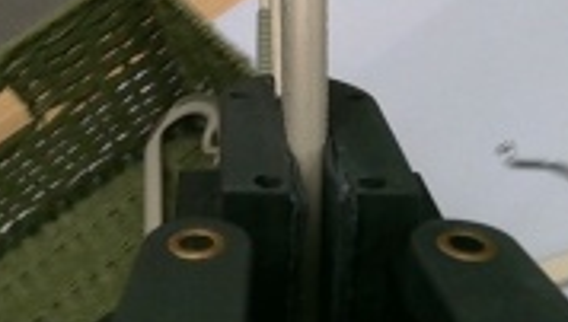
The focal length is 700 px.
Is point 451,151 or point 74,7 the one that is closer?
point 74,7

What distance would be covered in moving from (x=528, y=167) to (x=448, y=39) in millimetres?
103

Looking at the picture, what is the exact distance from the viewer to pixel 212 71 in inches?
13.32

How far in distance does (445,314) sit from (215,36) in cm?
25.4

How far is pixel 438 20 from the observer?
45.1 cm

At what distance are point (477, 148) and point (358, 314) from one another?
32.4cm

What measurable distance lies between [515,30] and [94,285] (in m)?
0.29

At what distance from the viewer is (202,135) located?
1.349ft

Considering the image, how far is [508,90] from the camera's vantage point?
410mm

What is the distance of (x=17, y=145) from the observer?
0.36 metres

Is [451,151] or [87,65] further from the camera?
[451,151]

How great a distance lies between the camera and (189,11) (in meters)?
0.32

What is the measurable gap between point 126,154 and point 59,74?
0.08m

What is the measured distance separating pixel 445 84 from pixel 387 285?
35.3 cm

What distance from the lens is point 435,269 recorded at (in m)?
0.07

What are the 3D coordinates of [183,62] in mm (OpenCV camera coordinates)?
(-56, -55, 375)

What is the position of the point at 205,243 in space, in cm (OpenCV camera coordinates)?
(-0.8, 0.9, 7.3)

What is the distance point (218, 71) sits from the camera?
1.087ft

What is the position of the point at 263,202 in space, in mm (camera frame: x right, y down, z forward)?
(-3, 5, 79)

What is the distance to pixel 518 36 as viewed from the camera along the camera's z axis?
16.98 inches
